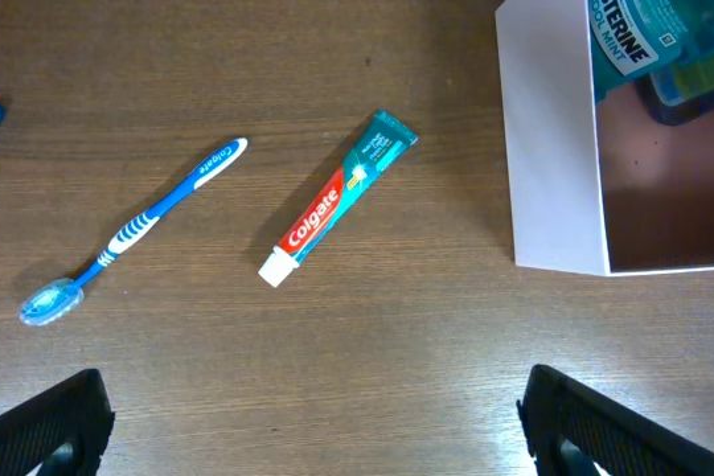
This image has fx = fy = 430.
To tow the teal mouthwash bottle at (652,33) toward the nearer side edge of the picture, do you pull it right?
Yes.

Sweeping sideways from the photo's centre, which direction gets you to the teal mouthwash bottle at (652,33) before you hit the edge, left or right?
Right.

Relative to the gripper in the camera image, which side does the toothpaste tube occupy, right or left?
Right.

